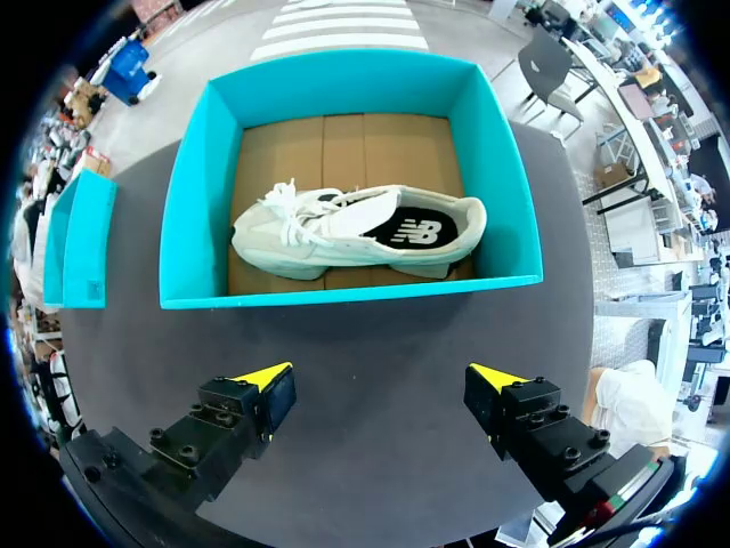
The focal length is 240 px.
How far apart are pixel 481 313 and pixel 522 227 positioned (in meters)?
0.156

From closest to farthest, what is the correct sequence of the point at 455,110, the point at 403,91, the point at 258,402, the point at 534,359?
the point at 258,402, the point at 403,91, the point at 455,110, the point at 534,359

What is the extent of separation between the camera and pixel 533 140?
1.195ft

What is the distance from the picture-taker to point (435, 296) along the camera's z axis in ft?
1.062

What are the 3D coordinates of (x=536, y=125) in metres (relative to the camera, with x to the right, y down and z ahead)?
(1.210, -1.213, 1.281)

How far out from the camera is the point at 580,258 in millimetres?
357

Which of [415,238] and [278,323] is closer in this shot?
[415,238]

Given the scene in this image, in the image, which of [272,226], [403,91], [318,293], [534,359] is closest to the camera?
[318,293]

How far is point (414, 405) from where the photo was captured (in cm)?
31.3

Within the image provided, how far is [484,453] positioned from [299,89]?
65.7cm

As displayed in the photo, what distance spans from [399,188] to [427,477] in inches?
17.43

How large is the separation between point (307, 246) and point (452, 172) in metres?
0.250

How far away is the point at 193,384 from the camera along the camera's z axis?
28.2 cm

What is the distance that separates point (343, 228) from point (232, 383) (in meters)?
0.161

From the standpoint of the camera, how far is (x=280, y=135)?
0.308 m

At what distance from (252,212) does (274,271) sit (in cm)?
7.4

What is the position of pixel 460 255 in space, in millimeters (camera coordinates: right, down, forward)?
(80, -26, 235)

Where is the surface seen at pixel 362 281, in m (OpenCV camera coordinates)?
(-0.025, 0.001, 0.314)

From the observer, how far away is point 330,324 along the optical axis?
0.309 m

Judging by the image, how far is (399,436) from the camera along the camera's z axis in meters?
0.309

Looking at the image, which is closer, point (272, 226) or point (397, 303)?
point (272, 226)

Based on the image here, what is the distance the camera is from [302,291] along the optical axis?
30.4cm

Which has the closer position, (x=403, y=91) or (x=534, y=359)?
(x=403, y=91)
